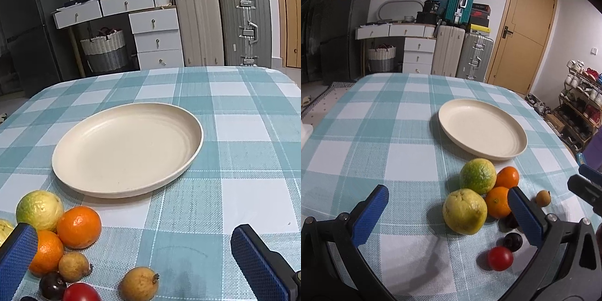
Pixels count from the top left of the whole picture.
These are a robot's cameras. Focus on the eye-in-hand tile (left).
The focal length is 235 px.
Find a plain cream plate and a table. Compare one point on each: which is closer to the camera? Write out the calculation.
Plain cream plate: at (127, 150), depth ~ 35.2 cm
Table: at (257, 165), depth ~ 27.4 cm
Depths: 27.4 < 35.2
Answer: table
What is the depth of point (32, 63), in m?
2.06
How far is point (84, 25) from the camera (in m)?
1.88
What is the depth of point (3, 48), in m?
2.16
